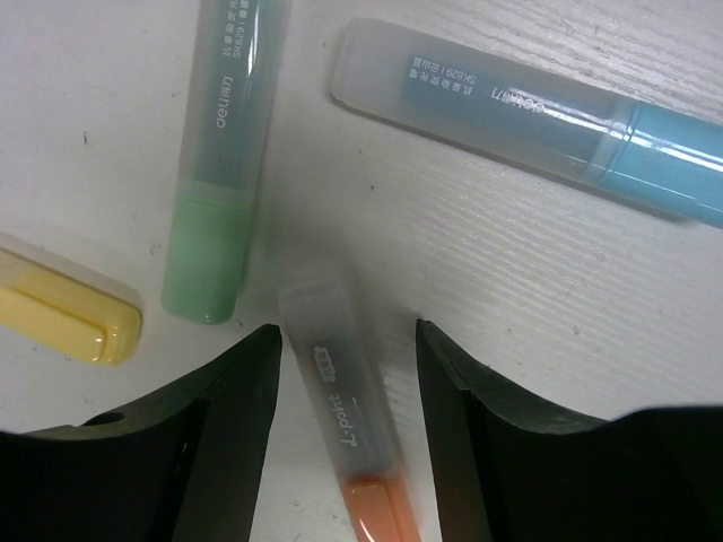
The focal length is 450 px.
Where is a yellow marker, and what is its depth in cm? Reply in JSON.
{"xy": [46, 305], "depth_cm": 15.1}
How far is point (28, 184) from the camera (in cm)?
15.3
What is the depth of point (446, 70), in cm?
11.6
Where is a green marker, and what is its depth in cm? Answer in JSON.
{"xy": [240, 34], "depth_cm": 12.0}
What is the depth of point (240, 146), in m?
0.128
